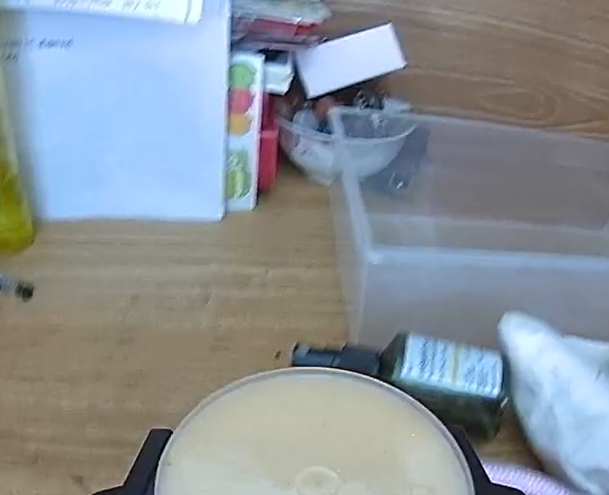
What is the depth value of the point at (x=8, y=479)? 18.9 centimeters
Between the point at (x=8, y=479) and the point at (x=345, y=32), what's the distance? 38.7 centimeters
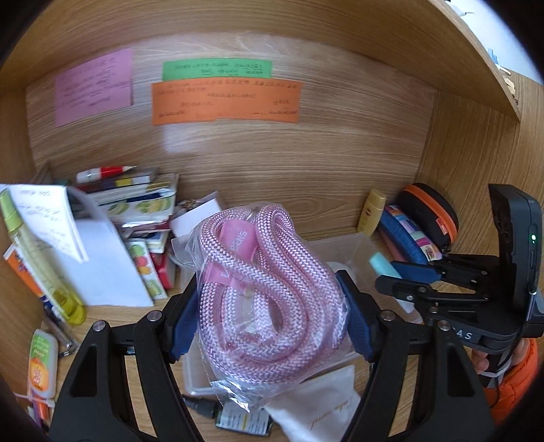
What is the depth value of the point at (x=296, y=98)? 26.2 centimeters
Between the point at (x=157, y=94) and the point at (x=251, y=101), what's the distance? 13.1 centimeters
